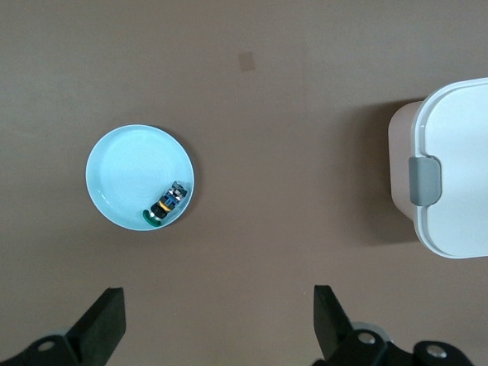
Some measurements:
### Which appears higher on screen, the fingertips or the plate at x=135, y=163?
The plate at x=135, y=163 is higher in the image.

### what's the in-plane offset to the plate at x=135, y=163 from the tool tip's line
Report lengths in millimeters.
Slide 176 mm to the left and 40 mm up.

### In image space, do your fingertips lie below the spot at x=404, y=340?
No.

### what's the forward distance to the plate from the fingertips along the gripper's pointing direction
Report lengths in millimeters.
Looks like 400 mm.

